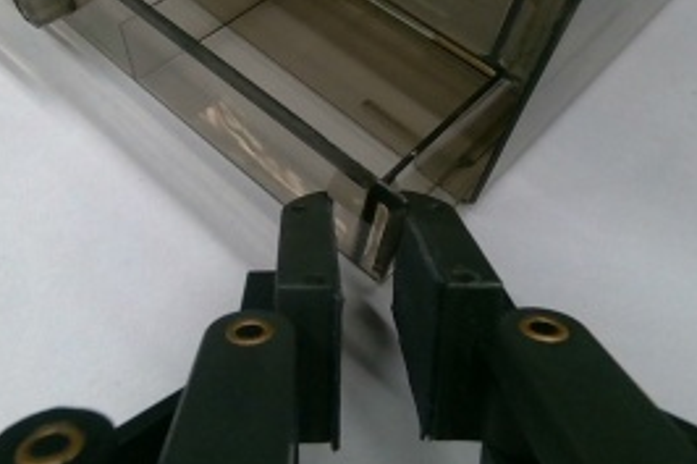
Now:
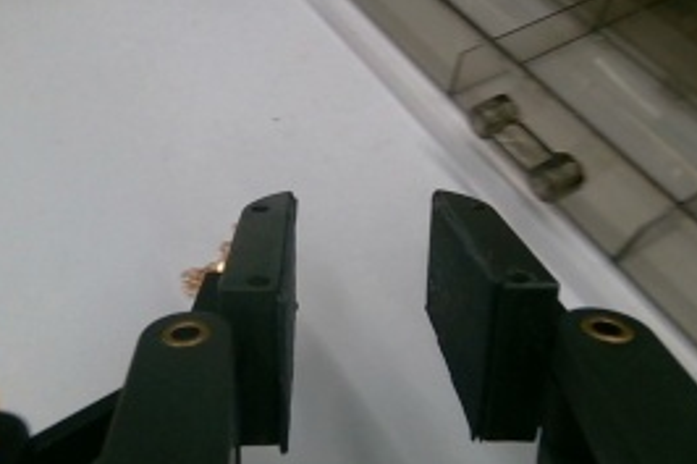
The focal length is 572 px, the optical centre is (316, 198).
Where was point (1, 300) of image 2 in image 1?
out of view
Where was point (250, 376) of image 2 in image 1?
on the gripper
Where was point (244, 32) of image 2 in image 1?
out of view
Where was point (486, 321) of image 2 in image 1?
on the gripper
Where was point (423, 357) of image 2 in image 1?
out of view
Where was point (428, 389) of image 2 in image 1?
out of view
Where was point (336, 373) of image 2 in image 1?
out of view
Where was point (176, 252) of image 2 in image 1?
out of view
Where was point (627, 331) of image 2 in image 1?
on the gripper
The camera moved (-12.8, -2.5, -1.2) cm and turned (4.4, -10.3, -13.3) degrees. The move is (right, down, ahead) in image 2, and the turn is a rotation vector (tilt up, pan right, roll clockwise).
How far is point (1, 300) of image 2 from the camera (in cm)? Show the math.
Same point in image 1: out of view, so can't triangulate
Estimated depth ≈ 13.9 cm
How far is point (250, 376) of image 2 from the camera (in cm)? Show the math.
Same point in image 1: it moves with the camera, so can't triangulate
Estimated depth ≈ 6.3 cm
